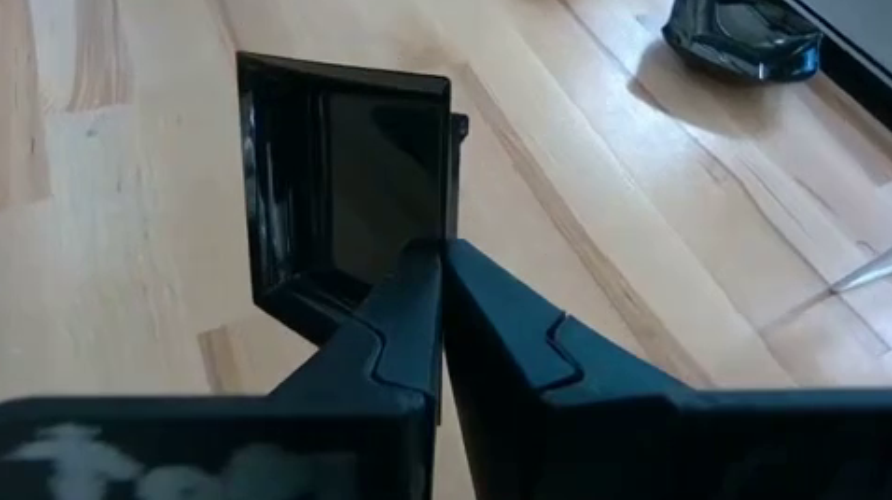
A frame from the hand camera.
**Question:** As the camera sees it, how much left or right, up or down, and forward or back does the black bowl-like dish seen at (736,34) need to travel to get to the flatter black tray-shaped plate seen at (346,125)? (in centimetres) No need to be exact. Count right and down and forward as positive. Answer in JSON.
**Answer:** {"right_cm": -21, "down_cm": 7, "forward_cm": -23}

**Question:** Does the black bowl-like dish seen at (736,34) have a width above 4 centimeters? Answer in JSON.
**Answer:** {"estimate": true}

